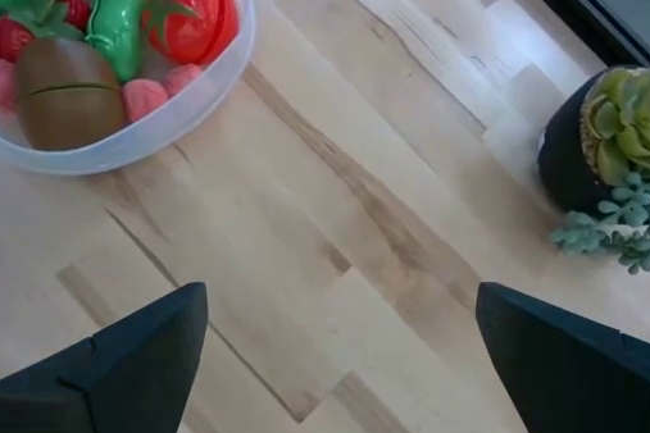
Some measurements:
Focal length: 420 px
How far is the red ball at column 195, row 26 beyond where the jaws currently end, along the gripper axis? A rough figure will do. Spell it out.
Sixteen centimetres
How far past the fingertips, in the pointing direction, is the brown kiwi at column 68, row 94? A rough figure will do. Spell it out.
Thirteen centimetres
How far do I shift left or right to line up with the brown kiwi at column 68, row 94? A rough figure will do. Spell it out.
Fourteen centimetres left
